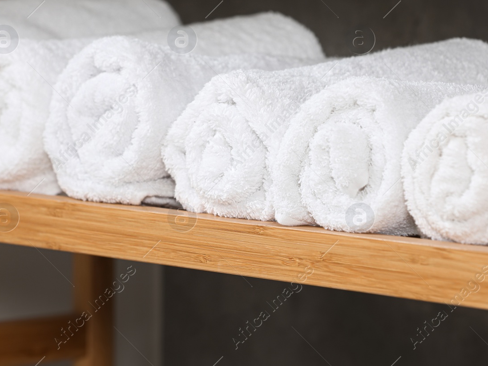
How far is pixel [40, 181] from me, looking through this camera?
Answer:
112.4 cm
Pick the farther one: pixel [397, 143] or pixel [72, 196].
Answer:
pixel [72, 196]
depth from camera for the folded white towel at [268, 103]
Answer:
98.7 cm
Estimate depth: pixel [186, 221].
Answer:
100.0 cm
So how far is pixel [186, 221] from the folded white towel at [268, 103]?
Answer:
12.1 cm
